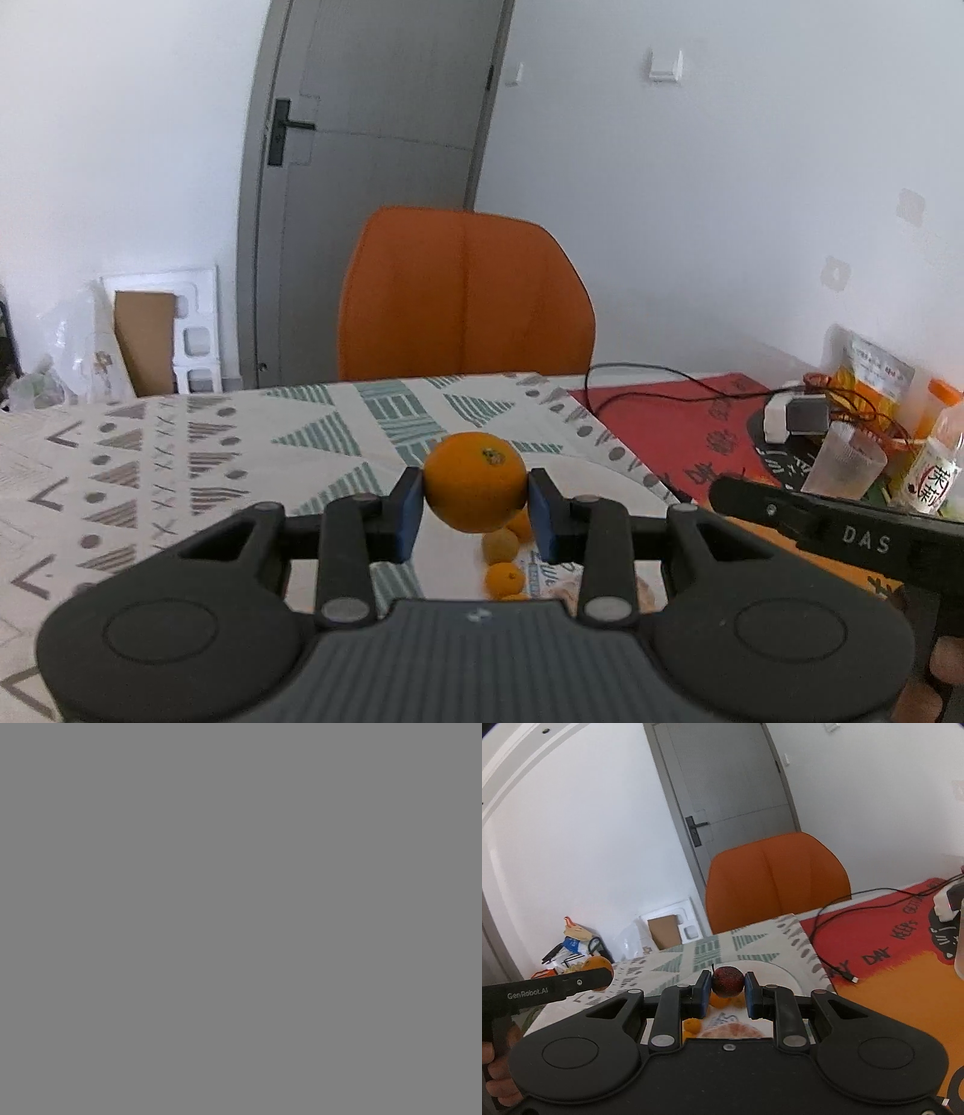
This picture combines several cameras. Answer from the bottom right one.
How much farther off is the white plate at pixel (779, 970) than the cut pinkish citrus at pixel (731, 1030)?
A) 5 centimeters B) 20 centimeters C) 10 centimeters
Answer: A)
The point at (893, 879) and the point at (815, 974): which is further from the camera?
A) the point at (893, 879) B) the point at (815, 974)
Answer: A)
Compared with the point at (781, 1104), is the point at (800, 933) closer to the camera?
A) No B) Yes
Answer: A)
Estimate the distance from the camera to the point at (680, 873).
A) 304 centimeters B) 164 centimeters C) 562 centimeters D) 1041 centimeters
Answer: B)
Please estimate how far the cut pinkish citrus at pixel (731, 1030) lies from the white plate at pixel (779, 970).
A) 15 centimeters B) 10 centimeters
Answer: B)
Can you measure the point at (752, 775) to the point at (634, 849)?
A) 228 centimeters B) 104 centimeters
Answer: B)
